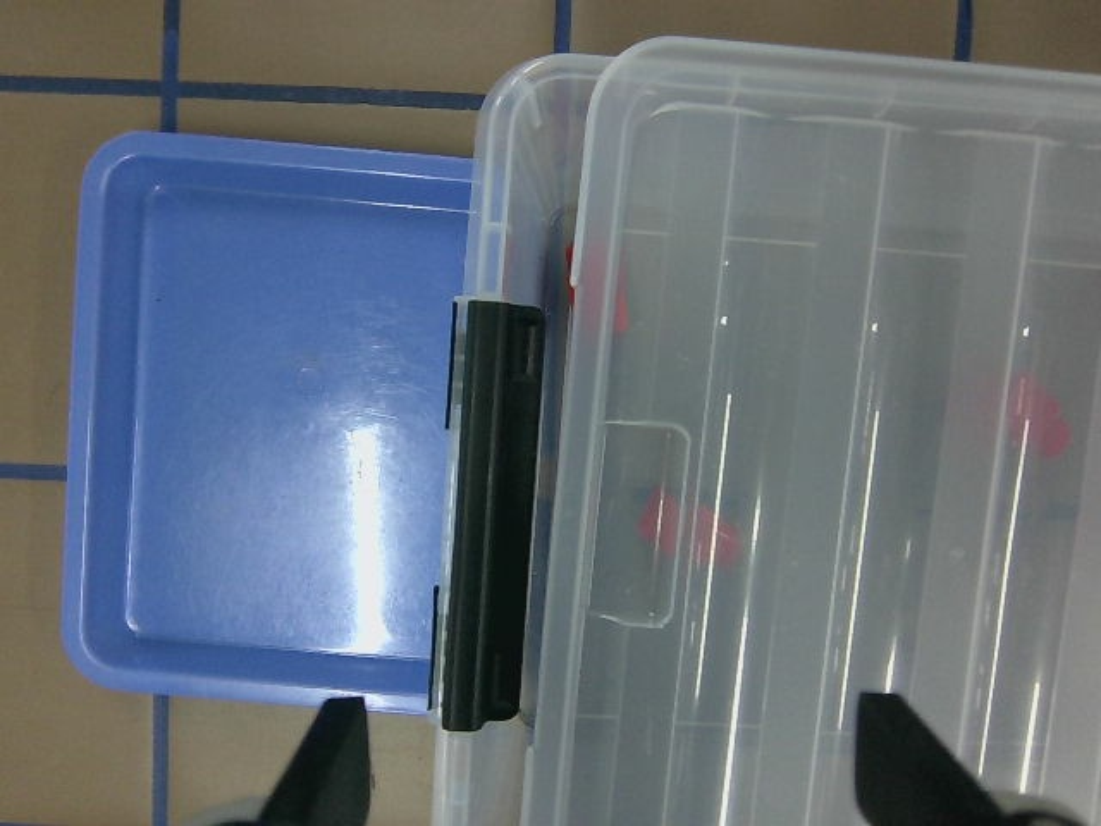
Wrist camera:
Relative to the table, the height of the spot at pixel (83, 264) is 1.0in.
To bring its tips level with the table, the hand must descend 13.3in.
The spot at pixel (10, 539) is 0.0in above the table.
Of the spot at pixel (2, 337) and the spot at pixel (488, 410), the spot at pixel (2, 337) is lower.
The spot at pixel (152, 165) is 0.7in above the table.
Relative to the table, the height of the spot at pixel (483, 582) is 6.9in.
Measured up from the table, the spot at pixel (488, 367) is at 6.9in.
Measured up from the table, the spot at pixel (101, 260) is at 0.9in.
